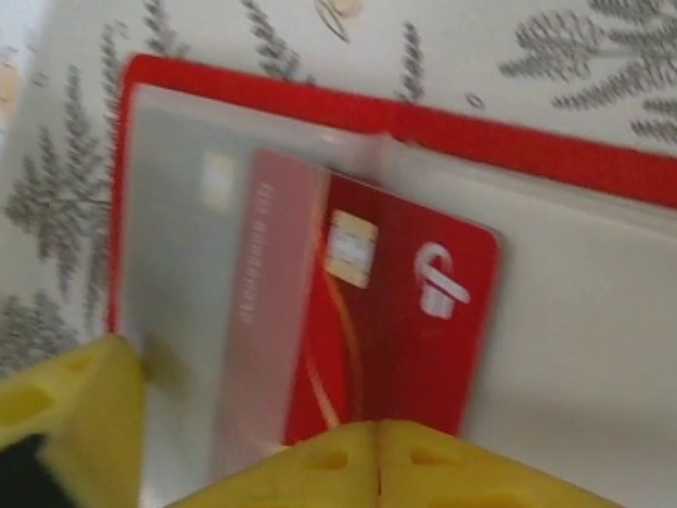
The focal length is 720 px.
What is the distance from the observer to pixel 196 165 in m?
0.151

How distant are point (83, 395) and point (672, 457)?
100mm

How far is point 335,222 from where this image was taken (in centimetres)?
12.7

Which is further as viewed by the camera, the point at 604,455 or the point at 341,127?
the point at 341,127

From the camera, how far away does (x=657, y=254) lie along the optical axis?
94 mm

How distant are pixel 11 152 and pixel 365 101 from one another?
12.9 centimetres

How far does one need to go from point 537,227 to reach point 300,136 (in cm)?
4.9

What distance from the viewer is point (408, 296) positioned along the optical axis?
11.9 cm

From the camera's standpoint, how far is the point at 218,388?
153 mm

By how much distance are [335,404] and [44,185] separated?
112 millimetres

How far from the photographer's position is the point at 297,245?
0.134 m

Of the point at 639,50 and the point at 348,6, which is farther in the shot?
the point at 348,6

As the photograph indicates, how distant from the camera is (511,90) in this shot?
108 millimetres

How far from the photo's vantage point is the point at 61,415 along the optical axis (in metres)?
0.130

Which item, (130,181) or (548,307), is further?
(130,181)

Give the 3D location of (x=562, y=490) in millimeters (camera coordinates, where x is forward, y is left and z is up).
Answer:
(73, -22, -24)

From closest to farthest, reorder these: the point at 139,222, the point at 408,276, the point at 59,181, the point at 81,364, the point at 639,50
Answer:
the point at 639,50
the point at 408,276
the point at 81,364
the point at 139,222
the point at 59,181

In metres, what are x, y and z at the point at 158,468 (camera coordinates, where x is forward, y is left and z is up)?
(0.171, 0.041, -0.049)

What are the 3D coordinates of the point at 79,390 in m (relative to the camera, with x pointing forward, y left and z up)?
(0.136, 0.048, -0.025)

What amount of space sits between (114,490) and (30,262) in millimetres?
91

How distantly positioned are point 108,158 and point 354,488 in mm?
126

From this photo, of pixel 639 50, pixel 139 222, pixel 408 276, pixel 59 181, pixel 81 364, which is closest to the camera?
pixel 639 50

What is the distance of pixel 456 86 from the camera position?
114mm
